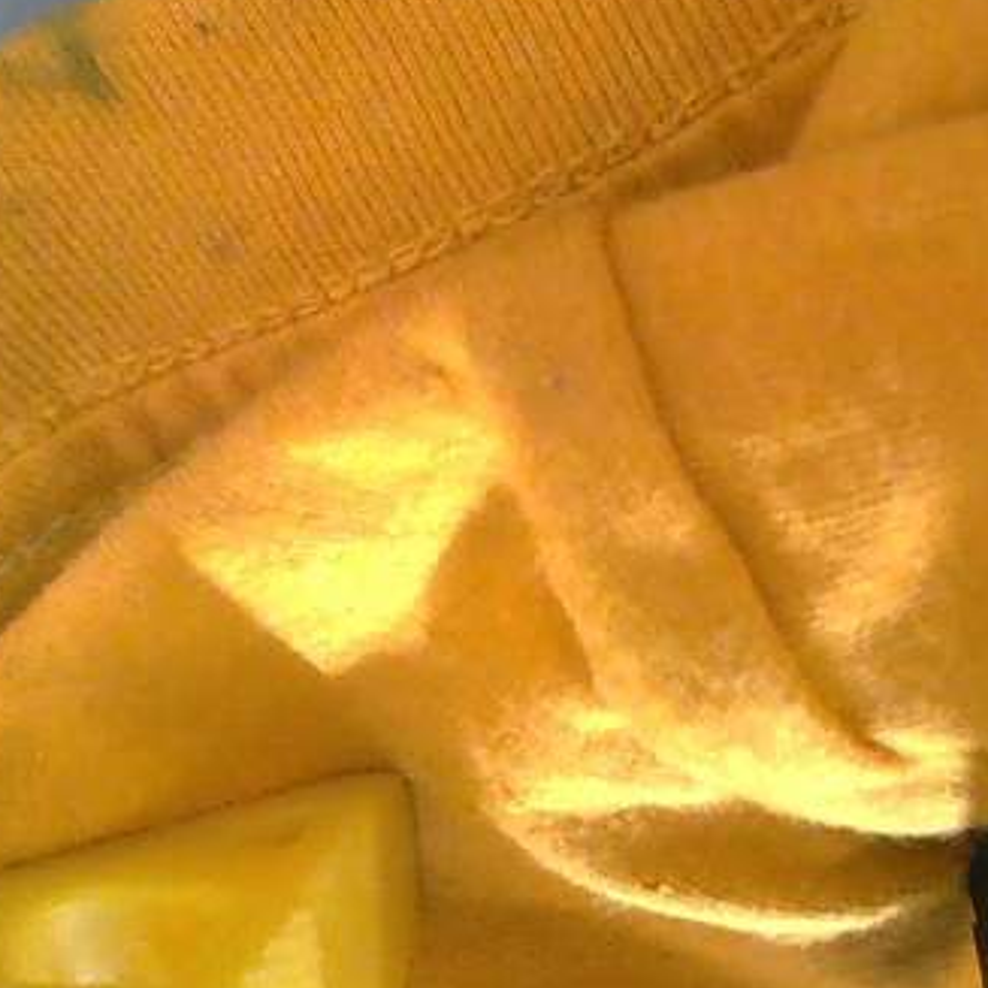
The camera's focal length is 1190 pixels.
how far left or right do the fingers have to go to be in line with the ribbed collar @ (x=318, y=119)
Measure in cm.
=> left: 2.2 cm
